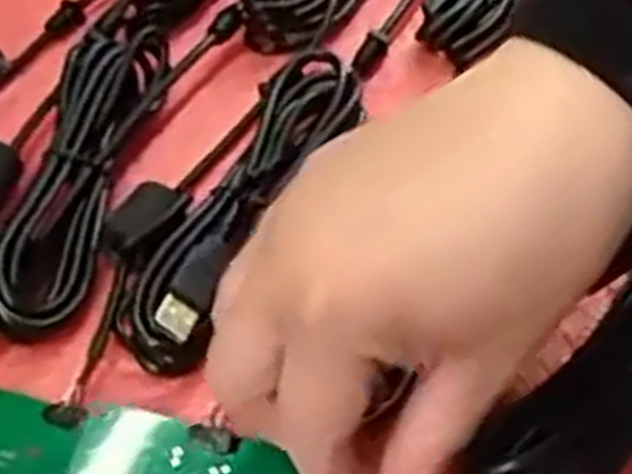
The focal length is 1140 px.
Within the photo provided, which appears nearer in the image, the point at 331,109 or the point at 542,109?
the point at 542,109

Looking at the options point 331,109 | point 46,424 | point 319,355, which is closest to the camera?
point 319,355

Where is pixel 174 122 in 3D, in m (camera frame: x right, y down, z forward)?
(-0.057, -0.046, 0.460)

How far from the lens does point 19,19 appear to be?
535 mm

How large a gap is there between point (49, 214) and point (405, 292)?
0.590 feet

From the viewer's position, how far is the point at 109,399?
37.3 cm

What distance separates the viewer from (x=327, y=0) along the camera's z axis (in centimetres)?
49.6

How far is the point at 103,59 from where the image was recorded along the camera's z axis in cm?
46.2

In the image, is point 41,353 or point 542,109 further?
point 41,353

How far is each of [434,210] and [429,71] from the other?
203 millimetres

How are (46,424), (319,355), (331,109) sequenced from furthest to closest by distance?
1. (331,109)
2. (46,424)
3. (319,355)

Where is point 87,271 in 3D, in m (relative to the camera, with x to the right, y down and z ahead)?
(-0.082, 0.013, 0.412)

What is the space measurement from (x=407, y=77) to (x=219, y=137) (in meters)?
0.08

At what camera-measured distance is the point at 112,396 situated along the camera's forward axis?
14.74 inches

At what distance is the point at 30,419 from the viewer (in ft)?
1.21

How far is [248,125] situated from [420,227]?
0.19m

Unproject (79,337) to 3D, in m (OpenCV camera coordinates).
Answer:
(-0.081, 0.035, 0.392)

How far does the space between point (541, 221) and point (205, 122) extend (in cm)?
21.7

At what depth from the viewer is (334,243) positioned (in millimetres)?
281

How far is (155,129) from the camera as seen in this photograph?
1.496ft

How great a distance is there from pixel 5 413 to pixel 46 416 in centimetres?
1.4

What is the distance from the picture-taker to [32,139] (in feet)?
1.48
